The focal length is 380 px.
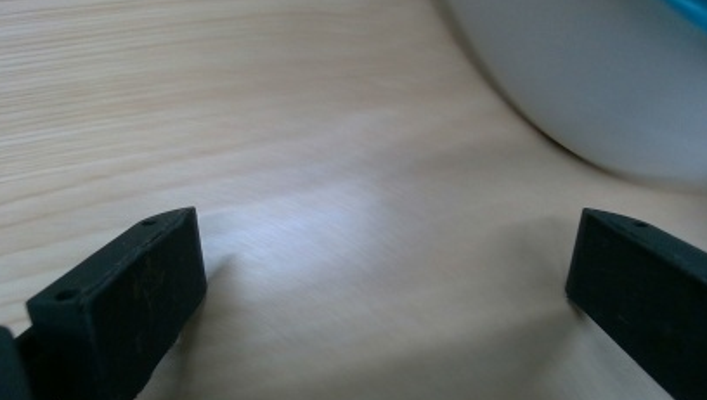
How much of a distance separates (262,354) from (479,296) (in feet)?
0.180

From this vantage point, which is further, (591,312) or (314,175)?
(314,175)

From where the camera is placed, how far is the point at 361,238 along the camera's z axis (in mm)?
102

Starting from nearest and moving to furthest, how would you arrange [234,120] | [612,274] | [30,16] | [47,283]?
[612,274]
[47,283]
[234,120]
[30,16]

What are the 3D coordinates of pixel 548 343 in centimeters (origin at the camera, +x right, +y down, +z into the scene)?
(4.7, 3.4, 9.0)

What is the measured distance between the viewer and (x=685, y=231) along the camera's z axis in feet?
0.338

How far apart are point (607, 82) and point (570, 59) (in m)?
0.014

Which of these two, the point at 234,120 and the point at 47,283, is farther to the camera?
the point at 234,120

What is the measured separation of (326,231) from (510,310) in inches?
2.00

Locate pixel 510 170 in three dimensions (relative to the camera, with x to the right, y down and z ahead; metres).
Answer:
(0.046, -0.009, 0.112)

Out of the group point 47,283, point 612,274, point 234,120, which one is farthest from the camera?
point 234,120

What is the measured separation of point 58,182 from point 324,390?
97mm

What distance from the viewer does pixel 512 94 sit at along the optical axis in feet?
0.408

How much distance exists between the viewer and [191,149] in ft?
0.376

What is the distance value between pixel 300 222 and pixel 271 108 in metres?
0.042

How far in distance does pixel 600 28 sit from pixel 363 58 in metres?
0.089

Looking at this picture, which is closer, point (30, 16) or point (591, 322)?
point (591, 322)

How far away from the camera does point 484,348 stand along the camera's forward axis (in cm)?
8.9

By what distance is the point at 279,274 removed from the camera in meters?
0.097

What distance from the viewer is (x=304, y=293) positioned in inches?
3.75

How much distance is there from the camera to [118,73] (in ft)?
0.421

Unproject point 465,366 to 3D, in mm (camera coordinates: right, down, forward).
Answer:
(26, 39, 88)

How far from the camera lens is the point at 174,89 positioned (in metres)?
0.125
